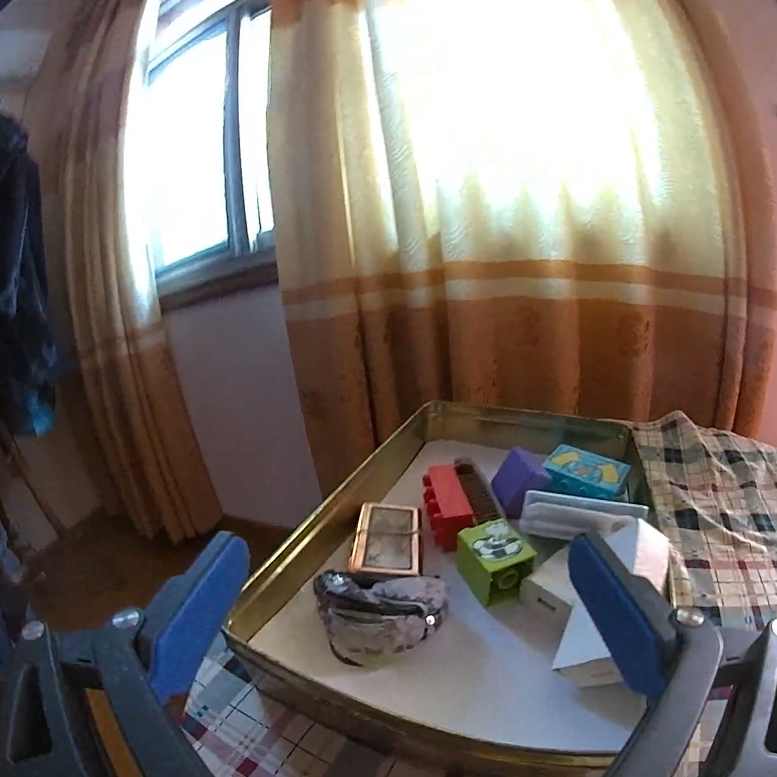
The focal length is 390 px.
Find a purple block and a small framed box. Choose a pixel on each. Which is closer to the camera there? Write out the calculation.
Purple block: pixel (520, 479), depth ~ 26.7 cm
Small framed box: pixel (388, 539), depth ~ 23.5 cm
Compare the depths: 23.5 < 26.7
Answer: small framed box
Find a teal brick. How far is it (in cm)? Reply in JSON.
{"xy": [586, 470], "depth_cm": 26.5}
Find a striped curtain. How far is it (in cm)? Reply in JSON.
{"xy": [513, 213], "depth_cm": 59.0}
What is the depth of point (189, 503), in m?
1.145
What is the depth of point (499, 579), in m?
0.197
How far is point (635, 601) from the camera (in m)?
0.070
